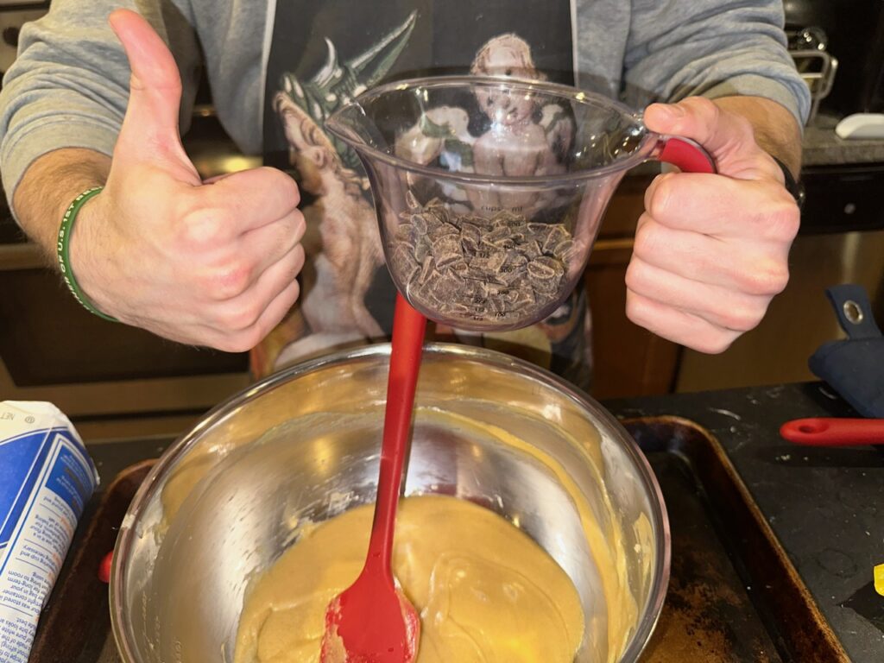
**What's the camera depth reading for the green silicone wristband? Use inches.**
approximately 20.6 inches

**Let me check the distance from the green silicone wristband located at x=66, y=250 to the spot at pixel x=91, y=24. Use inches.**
approximately 6.6 inches

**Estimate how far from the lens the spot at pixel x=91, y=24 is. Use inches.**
approximately 24.4 inches

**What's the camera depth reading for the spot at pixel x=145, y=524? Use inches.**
approximately 19.2 inches

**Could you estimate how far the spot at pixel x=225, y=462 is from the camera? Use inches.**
approximately 21.6 inches

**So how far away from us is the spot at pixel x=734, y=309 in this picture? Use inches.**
approximately 19.5 inches

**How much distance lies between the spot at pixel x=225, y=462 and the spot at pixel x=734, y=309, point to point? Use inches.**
approximately 10.2 inches

